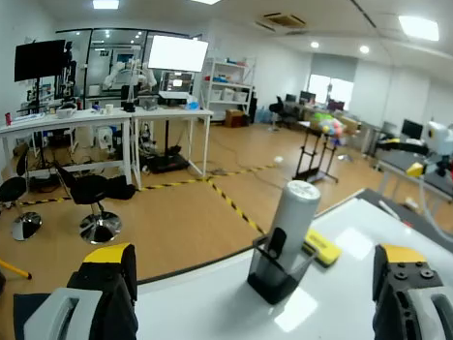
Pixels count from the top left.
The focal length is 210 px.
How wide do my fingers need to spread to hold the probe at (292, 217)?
1.8 inches
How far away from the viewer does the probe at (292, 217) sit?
9.3 inches
